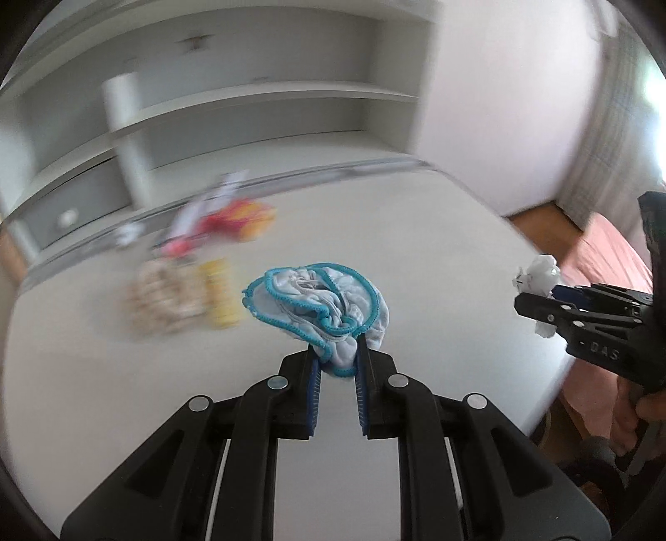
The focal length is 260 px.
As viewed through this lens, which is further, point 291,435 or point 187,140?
point 187,140

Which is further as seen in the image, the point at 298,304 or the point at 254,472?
the point at 298,304

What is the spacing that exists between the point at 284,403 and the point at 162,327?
17.0 cm

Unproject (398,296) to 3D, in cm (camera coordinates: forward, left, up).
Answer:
(22.8, -5.8, -2.3)

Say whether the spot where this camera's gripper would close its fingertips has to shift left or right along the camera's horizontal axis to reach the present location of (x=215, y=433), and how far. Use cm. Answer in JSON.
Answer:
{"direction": "left", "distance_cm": 3.5}

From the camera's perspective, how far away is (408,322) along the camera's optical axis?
20.9 centimetres

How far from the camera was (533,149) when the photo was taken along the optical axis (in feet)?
3.446

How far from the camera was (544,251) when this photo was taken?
4.536ft

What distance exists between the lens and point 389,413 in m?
0.066

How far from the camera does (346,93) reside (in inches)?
12.43

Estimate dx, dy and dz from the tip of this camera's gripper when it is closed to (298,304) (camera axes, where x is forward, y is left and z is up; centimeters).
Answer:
(-3.6, 1.3, 2.2)

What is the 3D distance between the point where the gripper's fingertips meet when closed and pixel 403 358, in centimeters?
8.6

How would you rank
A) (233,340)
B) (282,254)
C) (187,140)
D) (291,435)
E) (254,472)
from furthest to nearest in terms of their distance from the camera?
(187,140) → (282,254) → (233,340) → (291,435) → (254,472)

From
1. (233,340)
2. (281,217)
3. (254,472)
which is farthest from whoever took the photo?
(281,217)

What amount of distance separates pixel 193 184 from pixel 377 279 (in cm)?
29.9

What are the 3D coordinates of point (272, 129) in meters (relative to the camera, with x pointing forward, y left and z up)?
(0.437, 0.121, 0.276)

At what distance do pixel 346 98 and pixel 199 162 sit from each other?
32.8 centimetres

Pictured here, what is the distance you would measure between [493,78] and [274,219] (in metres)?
0.970

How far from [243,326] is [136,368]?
10.4 centimetres

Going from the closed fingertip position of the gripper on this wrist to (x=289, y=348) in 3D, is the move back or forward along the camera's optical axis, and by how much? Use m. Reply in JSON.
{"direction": "forward", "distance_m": 0.054}

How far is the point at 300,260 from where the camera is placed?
245 millimetres

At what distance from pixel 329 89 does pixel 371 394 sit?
0.385m

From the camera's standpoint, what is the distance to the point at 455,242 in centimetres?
28.8

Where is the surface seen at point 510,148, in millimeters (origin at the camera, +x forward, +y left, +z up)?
(943, -875, 604)

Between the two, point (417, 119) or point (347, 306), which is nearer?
point (347, 306)

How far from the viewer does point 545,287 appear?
13.0 centimetres

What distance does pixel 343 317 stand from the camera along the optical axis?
103 mm
